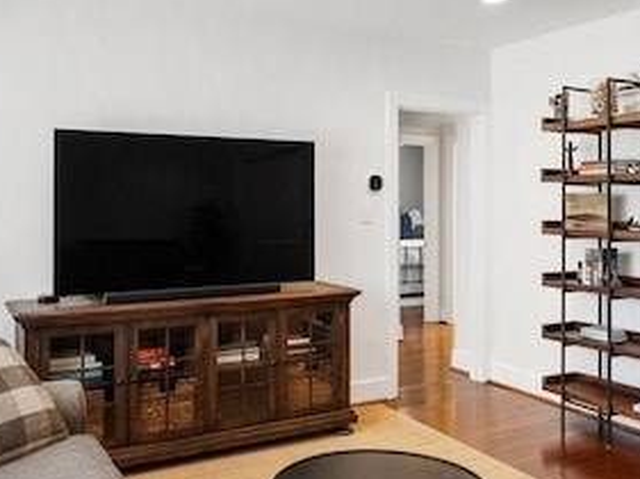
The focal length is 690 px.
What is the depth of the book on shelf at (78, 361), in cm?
324.5
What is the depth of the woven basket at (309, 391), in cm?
385.2
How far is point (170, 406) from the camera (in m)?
3.445
